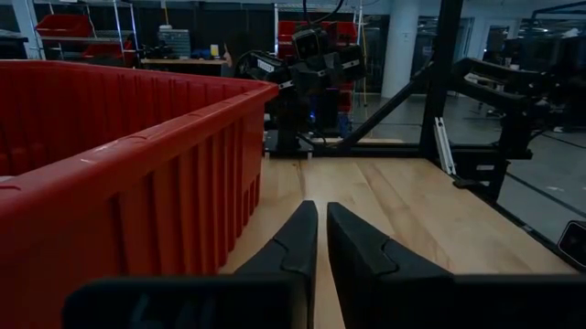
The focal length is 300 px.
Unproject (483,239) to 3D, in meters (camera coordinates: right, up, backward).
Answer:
(0.278, -0.107, -0.432)

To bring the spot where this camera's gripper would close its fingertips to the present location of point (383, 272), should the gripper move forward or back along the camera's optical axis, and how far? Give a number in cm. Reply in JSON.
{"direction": "back", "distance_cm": 5.1}

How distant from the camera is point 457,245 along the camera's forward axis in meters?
0.418

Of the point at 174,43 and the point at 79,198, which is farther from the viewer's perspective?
the point at 174,43

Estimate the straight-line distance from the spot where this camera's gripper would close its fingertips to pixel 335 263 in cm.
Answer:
2.1

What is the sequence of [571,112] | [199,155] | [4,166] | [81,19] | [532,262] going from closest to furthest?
[199,155] → [532,262] → [4,166] → [571,112] → [81,19]

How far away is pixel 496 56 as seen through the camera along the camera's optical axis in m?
5.316

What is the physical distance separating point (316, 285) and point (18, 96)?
56.0cm

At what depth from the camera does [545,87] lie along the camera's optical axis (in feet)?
2.287

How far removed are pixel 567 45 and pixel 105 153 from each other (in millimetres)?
897

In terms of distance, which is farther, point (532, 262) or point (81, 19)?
point (81, 19)

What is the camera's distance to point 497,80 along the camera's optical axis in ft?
2.464

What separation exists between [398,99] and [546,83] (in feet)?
1.118

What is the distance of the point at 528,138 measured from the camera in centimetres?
76.9

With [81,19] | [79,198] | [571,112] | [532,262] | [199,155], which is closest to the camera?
[79,198]

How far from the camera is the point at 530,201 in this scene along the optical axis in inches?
99.32

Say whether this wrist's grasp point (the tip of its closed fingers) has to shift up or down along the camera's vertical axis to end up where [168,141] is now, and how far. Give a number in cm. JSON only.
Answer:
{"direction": "up", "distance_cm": 3.4}

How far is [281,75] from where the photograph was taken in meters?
0.578

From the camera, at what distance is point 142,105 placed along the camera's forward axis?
530 mm

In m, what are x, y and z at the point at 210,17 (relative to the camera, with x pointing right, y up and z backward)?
(-1.449, 2.558, -5.021)

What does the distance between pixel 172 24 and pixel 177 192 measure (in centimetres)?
574.7

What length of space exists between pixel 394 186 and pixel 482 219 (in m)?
0.167

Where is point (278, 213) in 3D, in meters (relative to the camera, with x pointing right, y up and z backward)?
(-0.027, -0.075, -0.488)

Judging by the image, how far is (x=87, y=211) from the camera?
117 millimetres

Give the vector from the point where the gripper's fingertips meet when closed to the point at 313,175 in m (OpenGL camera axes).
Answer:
(0.031, 0.000, -0.546)

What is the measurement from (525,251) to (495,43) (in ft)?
20.724

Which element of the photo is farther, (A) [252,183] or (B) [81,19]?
(B) [81,19]
